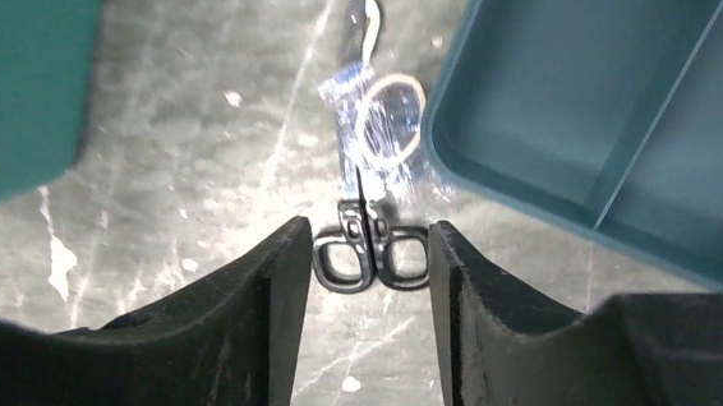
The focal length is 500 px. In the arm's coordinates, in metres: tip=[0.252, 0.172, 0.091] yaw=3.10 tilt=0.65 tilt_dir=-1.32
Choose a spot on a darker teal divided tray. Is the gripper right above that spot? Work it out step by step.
Darker teal divided tray: at (611, 96)
Going straight down, the gripper lands at: (420, 160)
Offset right in the picture ≈ 0.078 m
Offset up in the picture ≈ 0.030 m
Picture right, in the arm's axes = (cos(yaw), sin(yaw)) = (cos(3.10), sin(3.10)) = (-0.999, 0.042)
Picture up, in the arm's axes = (-sin(yaw), cos(yaw)) = (-0.042, -0.999)
Move = offset right × picture right + offset up × picture up = 0.078 × (-0.999, 0.042) + 0.030 × (-0.042, -0.999) = (-0.079, -0.027) m
New position = tip + move = (0.252, 0.172) + (-0.079, -0.027) = (0.173, 0.145) m
Length of the move = √((-0.079)² + (-0.027)²) = 0.083 m
Lined up (within 0.02 m)? 0.083 ≥ 0.02, so no
